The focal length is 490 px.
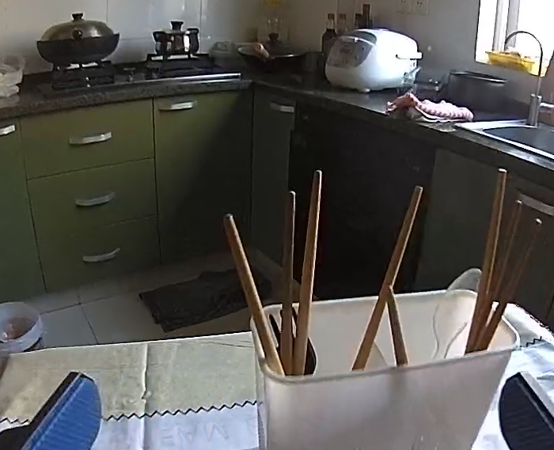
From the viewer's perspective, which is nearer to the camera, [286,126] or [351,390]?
[351,390]

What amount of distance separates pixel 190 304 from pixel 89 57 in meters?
0.984

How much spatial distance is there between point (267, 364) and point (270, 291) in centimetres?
163.4

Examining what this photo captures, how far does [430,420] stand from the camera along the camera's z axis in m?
0.247

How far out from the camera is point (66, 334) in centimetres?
157.4

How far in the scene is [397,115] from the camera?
119.8 cm

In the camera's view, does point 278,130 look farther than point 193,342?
Yes

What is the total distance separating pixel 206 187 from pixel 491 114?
1.063 m

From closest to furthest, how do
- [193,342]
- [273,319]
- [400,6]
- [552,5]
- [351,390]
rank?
1. [351,390]
2. [273,319]
3. [193,342]
4. [552,5]
5. [400,6]

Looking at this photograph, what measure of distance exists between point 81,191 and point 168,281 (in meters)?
0.546

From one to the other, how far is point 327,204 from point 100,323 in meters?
0.907

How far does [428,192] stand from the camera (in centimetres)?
116.8

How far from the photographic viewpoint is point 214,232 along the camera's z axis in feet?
6.423

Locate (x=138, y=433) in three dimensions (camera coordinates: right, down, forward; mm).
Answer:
(-116, 170, 364)

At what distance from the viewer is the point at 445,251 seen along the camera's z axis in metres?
1.162

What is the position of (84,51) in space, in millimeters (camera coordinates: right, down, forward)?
(-690, -620, 1567)

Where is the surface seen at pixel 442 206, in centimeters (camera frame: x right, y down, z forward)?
(40.2, -4.8, 114.3)

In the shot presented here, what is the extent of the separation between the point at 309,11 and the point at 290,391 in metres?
2.179

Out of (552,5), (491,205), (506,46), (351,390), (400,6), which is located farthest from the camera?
(400,6)

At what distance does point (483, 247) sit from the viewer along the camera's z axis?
1054 millimetres

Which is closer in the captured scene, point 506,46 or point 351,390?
point 351,390

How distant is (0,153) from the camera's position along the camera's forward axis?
137.6 cm

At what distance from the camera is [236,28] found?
222.4 centimetres
